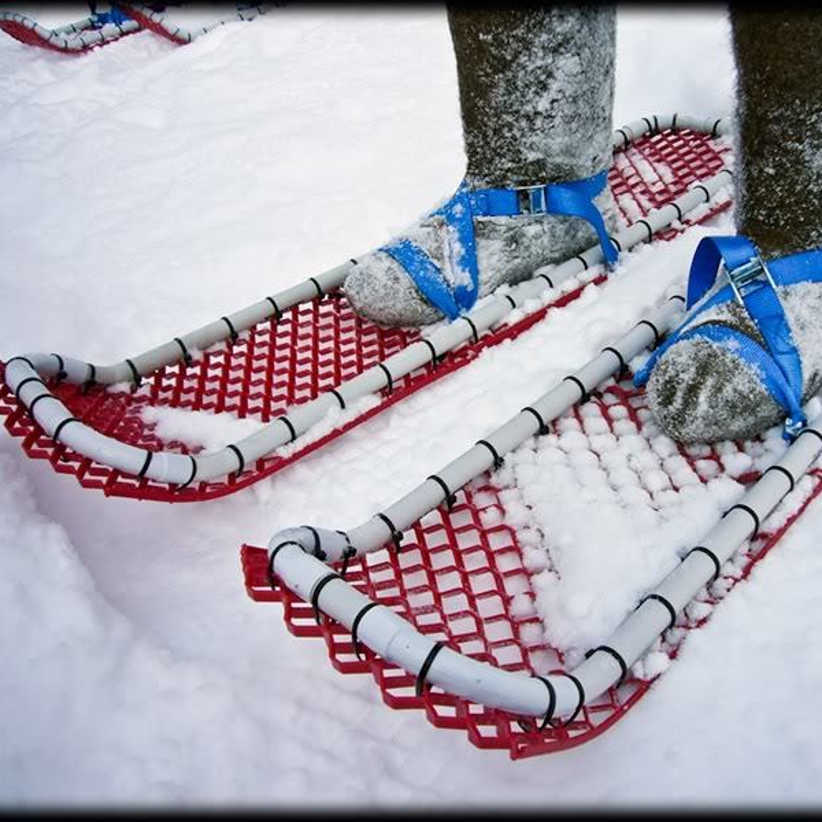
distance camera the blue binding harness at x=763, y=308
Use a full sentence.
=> Seen from the camera, the blue binding harness at x=763, y=308 lies at a depth of 106.4 cm.
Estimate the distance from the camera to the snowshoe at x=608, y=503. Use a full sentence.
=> The image puts the snowshoe at x=608, y=503 at a depth of 104.7 cm.
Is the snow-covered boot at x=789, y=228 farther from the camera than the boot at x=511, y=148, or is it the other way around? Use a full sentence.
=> For the snow-covered boot at x=789, y=228 versus the boot at x=511, y=148, the deeper object is the boot.
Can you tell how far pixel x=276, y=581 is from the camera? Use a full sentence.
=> Pixel x=276, y=581 has a depth from the camera of 92.9 cm.
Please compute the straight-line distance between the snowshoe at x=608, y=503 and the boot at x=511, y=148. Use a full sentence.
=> The estimated distance from the boot at x=511, y=148 to the snowshoe at x=608, y=503 is 39.3 cm.
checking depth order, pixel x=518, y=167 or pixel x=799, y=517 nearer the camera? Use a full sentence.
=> Looking at pixel x=518, y=167 and pixel x=799, y=517, the camera sits closer to pixel x=799, y=517.
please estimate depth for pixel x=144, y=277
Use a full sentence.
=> The image puts pixel x=144, y=277 at a depth of 151.4 cm.
